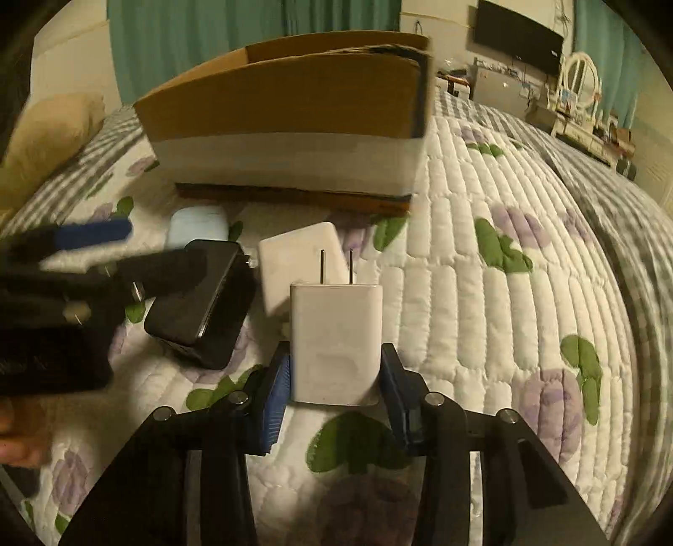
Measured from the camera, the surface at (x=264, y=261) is 14.0cm away.
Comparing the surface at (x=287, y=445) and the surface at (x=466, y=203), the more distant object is the surface at (x=466, y=203).
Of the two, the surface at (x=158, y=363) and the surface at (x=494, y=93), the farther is the surface at (x=494, y=93).
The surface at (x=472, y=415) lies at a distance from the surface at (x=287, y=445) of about 7.8cm.
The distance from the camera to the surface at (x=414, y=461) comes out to 8.7cm.
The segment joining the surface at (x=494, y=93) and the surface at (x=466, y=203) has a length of 177.3cm.
